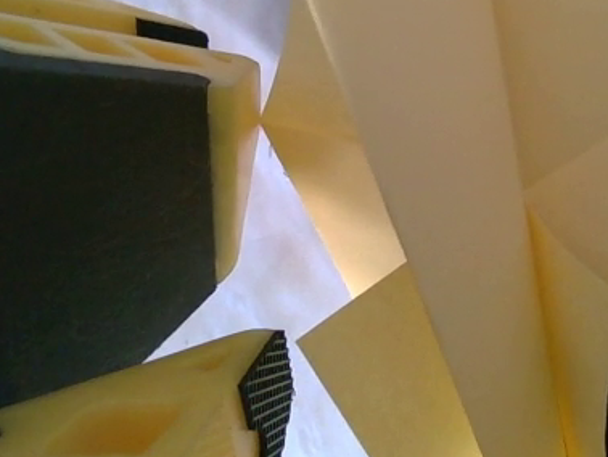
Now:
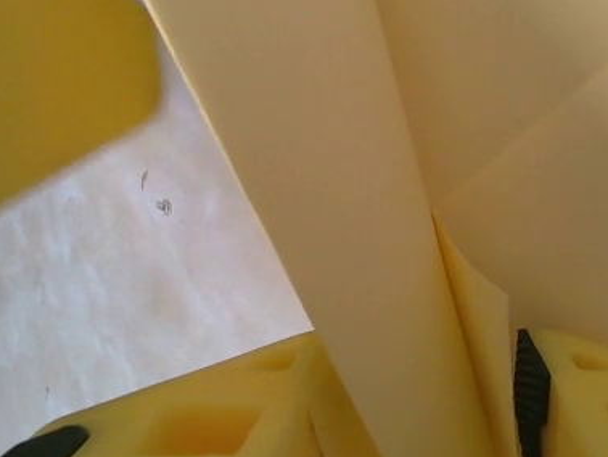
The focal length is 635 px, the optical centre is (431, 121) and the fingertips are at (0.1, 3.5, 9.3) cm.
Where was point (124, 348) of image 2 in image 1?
[253, 304]
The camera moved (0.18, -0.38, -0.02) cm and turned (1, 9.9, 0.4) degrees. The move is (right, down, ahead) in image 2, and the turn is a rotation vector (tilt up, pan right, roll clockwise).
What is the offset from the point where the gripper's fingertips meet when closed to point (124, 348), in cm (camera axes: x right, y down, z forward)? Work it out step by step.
Same point in image 1: (253, 304)
Lens distortion: small, but the point shifts too little to triangulate reliably
Depth: about 15.6 cm
Right of the camera = (x - centre x) * depth / focal length = (124 - 431) * 15.6 / 635 = -7.5 cm
Down from the camera = (y - centre y) * depth / focal length = (348 - 121) * 15.6 / 635 = 5.6 cm
From the fingertips = (right, down, depth) - fingertips = (-7.5, 5.6, 15.6) - (0.1, 3.5, 9.3) = (-7.6, 2.1, 6.3) cm
Between the fingers? no
